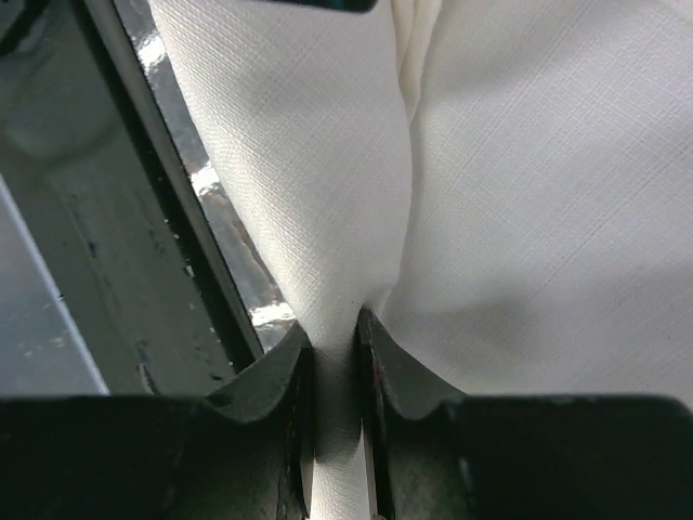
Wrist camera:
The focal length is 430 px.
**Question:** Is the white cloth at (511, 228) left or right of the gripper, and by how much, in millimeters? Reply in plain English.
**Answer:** The left-right offset of the white cloth at (511, 228) with respect to the end effector is 50 millimeters to the right.

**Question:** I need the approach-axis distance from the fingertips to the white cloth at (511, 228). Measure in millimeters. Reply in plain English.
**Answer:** For the fingertips to be even with the white cloth at (511, 228), the arm must advance 5 millimeters.

